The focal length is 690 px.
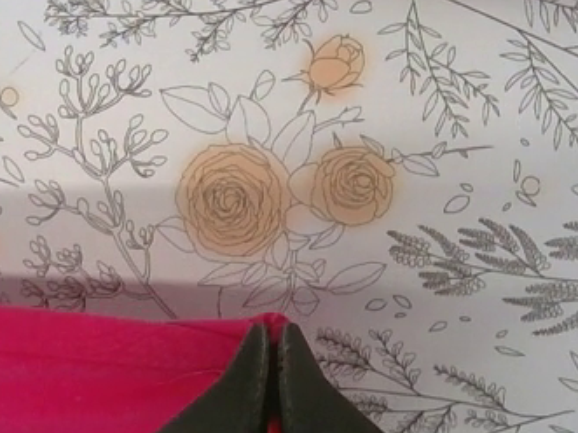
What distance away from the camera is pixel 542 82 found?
0.712 feet

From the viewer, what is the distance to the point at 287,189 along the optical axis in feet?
0.757

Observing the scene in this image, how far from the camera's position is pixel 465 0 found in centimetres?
22.0

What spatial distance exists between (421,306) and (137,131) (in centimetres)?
11.3

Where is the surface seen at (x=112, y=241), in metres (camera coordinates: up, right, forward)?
(-0.009, -0.062, 0.241)

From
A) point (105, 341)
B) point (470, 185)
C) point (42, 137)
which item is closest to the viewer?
point (105, 341)

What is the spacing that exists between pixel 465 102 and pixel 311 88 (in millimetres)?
50

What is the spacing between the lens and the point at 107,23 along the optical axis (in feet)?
0.783

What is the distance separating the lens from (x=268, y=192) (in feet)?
0.760

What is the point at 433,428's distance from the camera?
0.226 metres

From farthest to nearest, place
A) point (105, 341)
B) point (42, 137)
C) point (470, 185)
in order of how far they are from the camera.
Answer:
point (42, 137) > point (470, 185) > point (105, 341)

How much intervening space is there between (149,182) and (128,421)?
81 millimetres

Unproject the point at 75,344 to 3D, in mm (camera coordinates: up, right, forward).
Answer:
(-39, -64, 203)

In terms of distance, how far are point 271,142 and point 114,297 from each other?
0.078 m

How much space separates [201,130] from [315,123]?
0.127ft

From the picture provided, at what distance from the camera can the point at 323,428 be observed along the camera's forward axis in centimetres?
8.7

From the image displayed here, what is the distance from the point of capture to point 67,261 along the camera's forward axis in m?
0.244

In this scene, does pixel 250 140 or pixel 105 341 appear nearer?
pixel 105 341

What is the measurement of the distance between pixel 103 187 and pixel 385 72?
0.104 metres

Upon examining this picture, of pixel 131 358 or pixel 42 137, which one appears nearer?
pixel 131 358

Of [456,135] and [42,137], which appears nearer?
[456,135]

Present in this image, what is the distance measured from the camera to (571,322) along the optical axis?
0.715 feet

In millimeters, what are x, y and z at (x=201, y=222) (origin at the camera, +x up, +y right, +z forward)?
(-2, -30, 236)
